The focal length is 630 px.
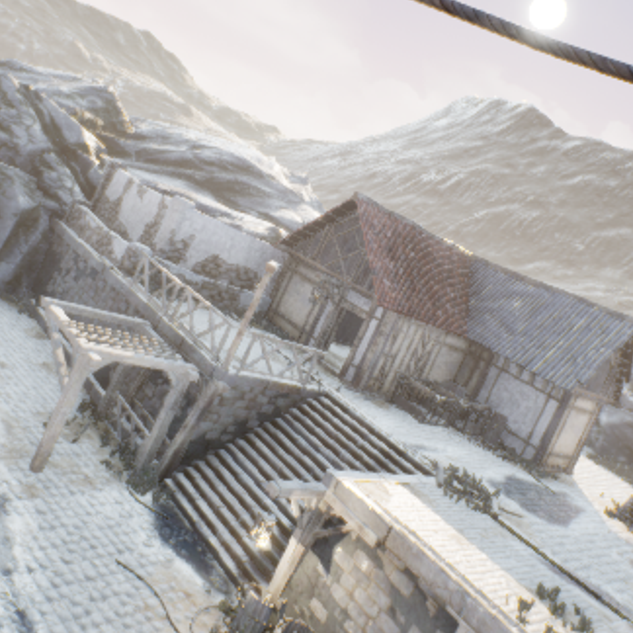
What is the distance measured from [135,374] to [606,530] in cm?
1431

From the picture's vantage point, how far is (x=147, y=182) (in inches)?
1221

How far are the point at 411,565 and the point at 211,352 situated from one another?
7.59 m

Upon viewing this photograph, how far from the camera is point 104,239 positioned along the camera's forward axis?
2313 centimetres

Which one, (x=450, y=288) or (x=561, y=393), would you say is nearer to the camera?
(x=561, y=393)

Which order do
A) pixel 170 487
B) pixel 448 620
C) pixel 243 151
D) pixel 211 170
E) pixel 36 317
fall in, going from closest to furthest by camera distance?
pixel 448 620 < pixel 170 487 < pixel 36 317 < pixel 211 170 < pixel 243 151

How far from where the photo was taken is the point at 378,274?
67.3 ft

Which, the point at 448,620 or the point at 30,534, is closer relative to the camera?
the point at 448,620

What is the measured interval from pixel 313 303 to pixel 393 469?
6.53m

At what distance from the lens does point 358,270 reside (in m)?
21.7

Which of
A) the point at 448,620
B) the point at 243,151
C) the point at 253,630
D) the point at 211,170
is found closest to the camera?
the point at 448,620

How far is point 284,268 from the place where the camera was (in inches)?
973

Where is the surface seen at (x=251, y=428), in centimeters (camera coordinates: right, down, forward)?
(-184, 299, 1801)

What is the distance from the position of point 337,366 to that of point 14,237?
548 inches

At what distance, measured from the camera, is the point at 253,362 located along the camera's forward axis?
16.9 meters

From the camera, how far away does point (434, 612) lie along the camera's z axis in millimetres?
11433

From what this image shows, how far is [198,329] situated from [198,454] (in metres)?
3.93

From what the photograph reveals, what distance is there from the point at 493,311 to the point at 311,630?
1531 cm

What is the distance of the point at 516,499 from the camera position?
698 inches

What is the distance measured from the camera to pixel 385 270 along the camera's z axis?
21.0 metres

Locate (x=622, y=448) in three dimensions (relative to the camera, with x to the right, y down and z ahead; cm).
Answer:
(1487, 615, 3184)

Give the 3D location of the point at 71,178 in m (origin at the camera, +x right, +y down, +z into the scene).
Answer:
(-10.97, -6.27, 27.19)

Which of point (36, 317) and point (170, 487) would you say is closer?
point (170, 487)
